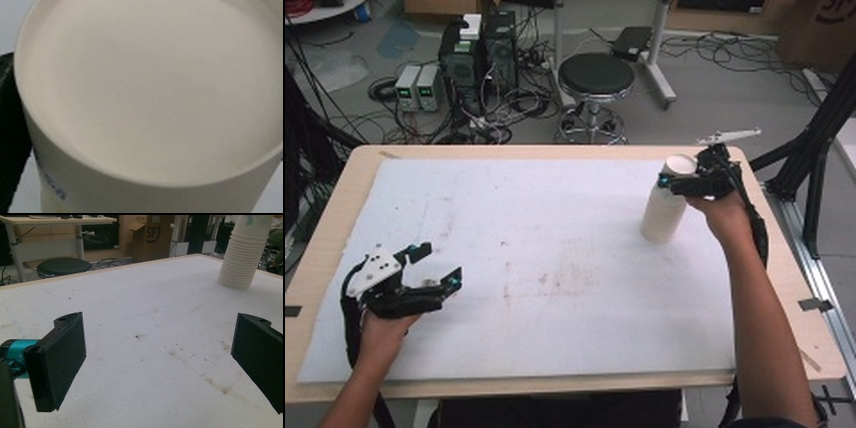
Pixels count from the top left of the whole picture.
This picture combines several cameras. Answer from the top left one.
Question: I want to know how far the spot at (50, 41) is from the camera. Tell me briefly.
Answer: About 87 mm.

Question: Say the depth of the top cup at (160, 87). Tell me briefly.
Answer: That's 83 mm.

Question: Please determine how far apart the top cup at (160, 87) and the spot at (185, 147) are. Tell me briefly.
Answer: It's about 15 mm.

Question: Tell me the distance from the camera to the spot at (106, 25). Tell me briefly.
Answer: It's 91 mm away.

Question: Tell me the distance from the camera to the spot at (157, 152). Tell me briefly.
Answer: Depth: 76 mm.

Question: What distance separates the spot at (120, 131) from the spot at (78, 60)? Tell me briefly.
Answer: About 20 mm apart.

Question: Between the spot at (157, 152) and the spot at (50, 41), what's the distance? Tell me briefly.
Answer: They're about 36 mm apart.

